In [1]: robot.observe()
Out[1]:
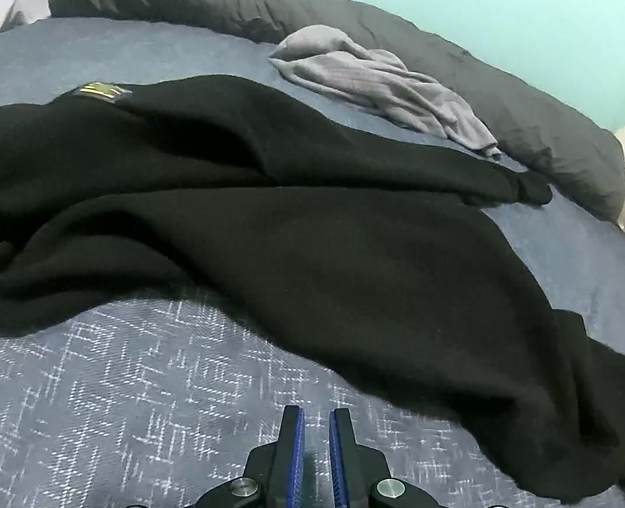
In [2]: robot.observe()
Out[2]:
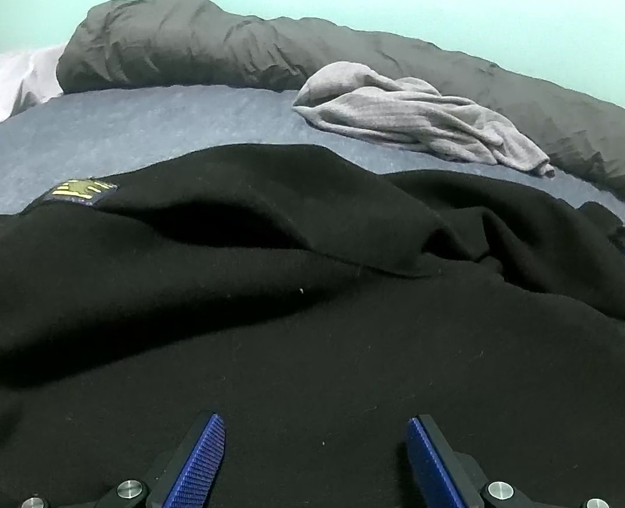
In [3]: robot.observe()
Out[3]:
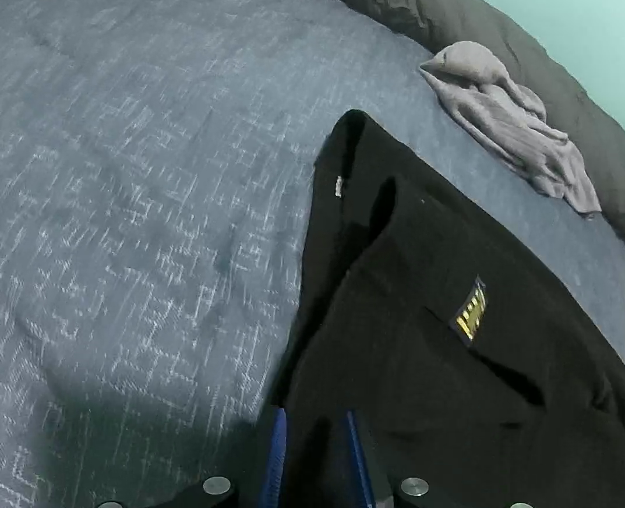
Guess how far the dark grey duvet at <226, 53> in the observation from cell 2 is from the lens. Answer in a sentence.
Seen from the camera, the dark grey duvet at <226, 53> in the observation from cell 2 lies at a depth of 26.5 in.

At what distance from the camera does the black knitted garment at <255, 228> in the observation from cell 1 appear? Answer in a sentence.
The estimated depth of the black knitted garment at <255, 228> in the observation from cell 1 from the camera is 7.5 in.

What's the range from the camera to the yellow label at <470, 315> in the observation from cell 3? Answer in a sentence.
The distance between the lens and the yellow label at <470, 315> in the observation from cell 3 is 8.1 in.

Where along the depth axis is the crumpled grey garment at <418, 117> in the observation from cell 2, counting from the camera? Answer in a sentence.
The crumpled grey garment at <418, 117> in the observation from cell 2 appears at a camera distance of 19.7 in.

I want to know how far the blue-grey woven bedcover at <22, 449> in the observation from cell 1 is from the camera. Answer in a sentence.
The camera depth at the blue-grey woven bedcover at <22, 449> in the observation from cell 1 is 3.6 in.

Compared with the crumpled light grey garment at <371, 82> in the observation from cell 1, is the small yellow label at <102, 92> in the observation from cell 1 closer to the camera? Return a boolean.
True

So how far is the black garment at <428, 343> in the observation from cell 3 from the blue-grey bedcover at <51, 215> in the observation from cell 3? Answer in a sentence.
The segment joining the black garment at <428, 343> in the observation from cell 3 and the blue-grey bedcover at <51, 215> in the observation from cell 3 has a length of 8.5 in.

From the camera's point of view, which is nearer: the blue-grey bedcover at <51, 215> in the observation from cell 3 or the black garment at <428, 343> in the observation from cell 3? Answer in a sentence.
Measured from the camera, the closer of the blue-grey bedcover at <51, 215> in the observation from cell 3 and the black garment at <428, 343> in the observation from cell 3 is the blue-grey bedcover.

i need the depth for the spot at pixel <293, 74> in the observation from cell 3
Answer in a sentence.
The spot at pixel <293, 74> in the observation from cell 3 has a depth from the camera of 13.2 in.

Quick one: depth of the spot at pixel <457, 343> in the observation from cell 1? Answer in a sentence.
The depth of the spot at pixel <457, 343> in the observation from cell 1 is 7.8 in.

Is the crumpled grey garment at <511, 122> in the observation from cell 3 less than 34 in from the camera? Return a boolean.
True

